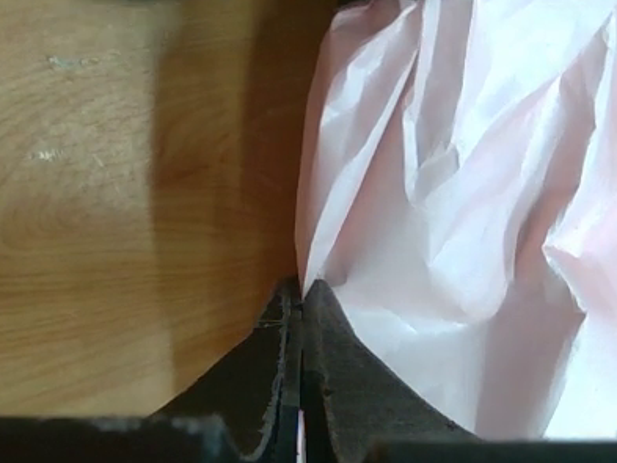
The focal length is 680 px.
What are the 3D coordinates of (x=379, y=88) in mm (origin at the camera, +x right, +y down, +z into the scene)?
(12, -25, 117)

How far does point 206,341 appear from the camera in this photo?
165 mm

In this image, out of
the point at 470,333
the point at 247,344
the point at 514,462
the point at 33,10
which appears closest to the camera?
the point at 514,462

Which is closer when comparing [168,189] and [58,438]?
[58,438]

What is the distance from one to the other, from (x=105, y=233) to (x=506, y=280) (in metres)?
0.088

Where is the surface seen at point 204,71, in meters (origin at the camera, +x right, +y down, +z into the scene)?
(-0.023, -0.036, 0.150)

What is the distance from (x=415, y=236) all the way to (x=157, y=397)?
0.074 metres

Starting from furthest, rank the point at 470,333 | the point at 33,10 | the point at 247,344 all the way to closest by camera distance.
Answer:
the point at 470,333 → the point at 33,10 → the point at 247,344

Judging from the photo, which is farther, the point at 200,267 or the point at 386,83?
the point at 200,267

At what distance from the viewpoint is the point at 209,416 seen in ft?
0.254

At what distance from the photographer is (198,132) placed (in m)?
0.152

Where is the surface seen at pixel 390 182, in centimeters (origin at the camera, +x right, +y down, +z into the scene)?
(1.5, -0.9, 12.4)

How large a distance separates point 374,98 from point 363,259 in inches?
1.26

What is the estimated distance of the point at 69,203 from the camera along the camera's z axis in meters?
0.139

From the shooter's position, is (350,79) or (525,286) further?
(525,286)

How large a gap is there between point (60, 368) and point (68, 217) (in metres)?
0.033

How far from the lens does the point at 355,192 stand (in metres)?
0.125

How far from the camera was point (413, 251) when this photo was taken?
0.133 metres

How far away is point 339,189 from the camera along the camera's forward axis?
0.403 ft

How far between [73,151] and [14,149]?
0.44 inches

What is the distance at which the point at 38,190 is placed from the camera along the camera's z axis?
0.135 meters

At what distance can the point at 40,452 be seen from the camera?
0.108 feet
